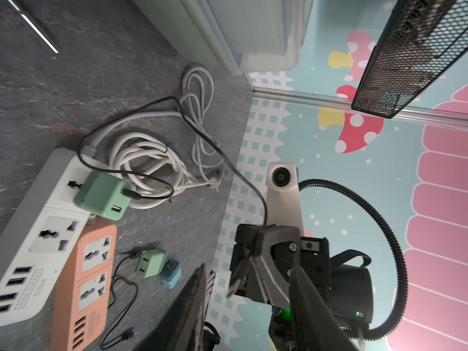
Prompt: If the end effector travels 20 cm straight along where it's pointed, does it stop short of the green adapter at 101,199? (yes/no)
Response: no

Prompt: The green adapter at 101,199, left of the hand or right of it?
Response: left

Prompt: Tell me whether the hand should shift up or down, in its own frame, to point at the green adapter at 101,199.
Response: down

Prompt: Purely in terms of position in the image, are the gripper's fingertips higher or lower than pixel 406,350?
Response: higher

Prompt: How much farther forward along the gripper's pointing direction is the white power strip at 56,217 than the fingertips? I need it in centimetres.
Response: around 10 cm

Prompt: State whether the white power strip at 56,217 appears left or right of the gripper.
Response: left

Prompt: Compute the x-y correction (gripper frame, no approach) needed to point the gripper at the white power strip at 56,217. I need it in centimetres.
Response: 19 cm to the left, then 4 cm down

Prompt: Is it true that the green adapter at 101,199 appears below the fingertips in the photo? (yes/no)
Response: no

